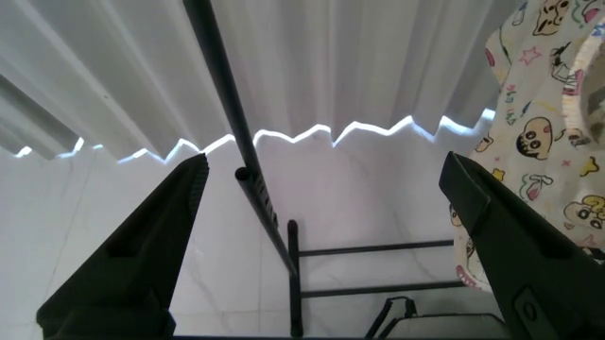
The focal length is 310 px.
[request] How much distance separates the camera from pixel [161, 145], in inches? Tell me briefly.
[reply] Measured from the camera, pixel [161, 145] is 53.7in away.
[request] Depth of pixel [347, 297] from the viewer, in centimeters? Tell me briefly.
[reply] Along the camera's viewing axis, pixel [347, 297] is 106.1cm out.
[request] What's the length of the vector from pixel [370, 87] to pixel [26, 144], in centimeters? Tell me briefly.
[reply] From pixel [370, 87] to pixel [26, 144] it is 148.7cm.
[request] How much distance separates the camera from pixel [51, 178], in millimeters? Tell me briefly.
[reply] Looking through the camera, pixel [51, 178] is about 1351mm away.
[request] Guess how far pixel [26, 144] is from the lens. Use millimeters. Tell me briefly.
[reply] The camera sees pixel [26, 144] at a depth of 1321mm.
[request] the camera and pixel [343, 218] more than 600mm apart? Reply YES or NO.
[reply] YES.
